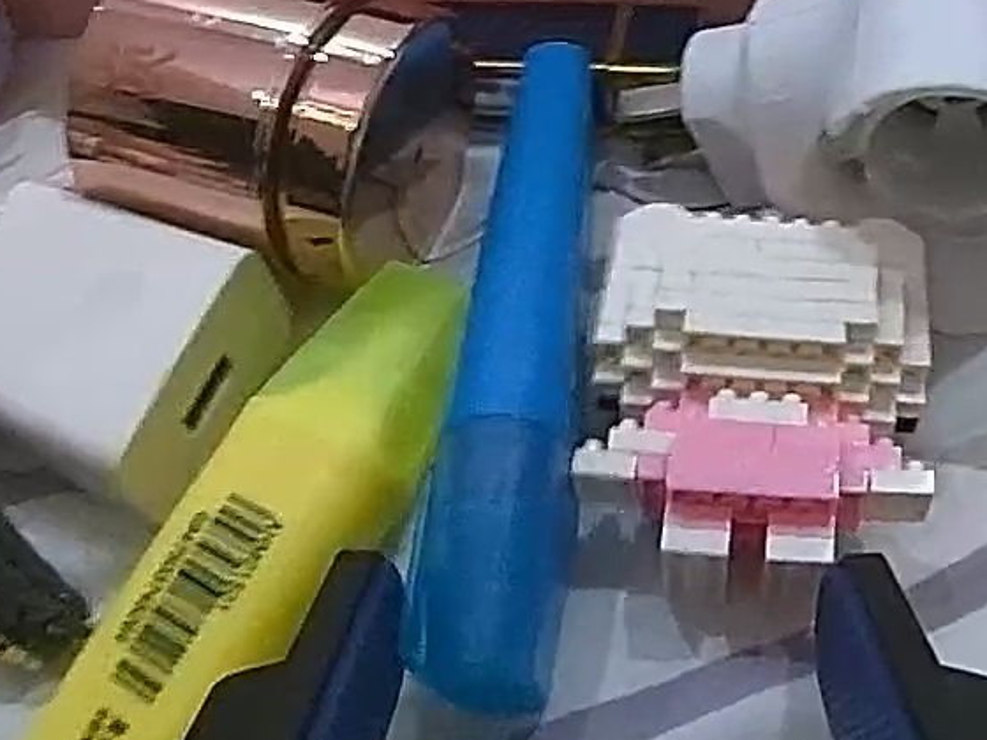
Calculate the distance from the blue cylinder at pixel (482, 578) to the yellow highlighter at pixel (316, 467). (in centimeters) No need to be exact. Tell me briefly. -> Around 3 cm.
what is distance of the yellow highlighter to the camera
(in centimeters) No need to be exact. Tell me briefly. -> Estimated at 14 cm.
